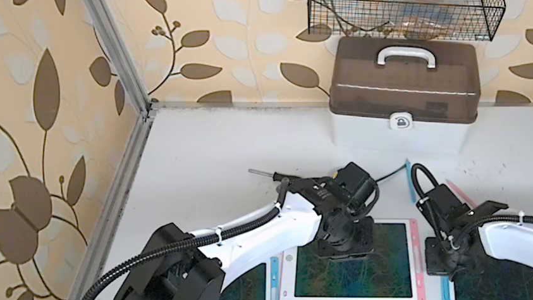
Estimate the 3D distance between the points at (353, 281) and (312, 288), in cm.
8.3
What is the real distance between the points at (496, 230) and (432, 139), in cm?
45.5
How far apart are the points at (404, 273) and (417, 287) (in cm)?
3.8
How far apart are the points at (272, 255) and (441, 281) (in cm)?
47.4
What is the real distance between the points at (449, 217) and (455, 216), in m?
0.01
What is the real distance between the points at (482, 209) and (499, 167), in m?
0.42
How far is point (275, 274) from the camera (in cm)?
93.7
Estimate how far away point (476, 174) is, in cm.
109.9
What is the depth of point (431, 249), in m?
0.86
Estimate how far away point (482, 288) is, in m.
0.92
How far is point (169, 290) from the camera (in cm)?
51.4
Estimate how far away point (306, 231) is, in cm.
61.9
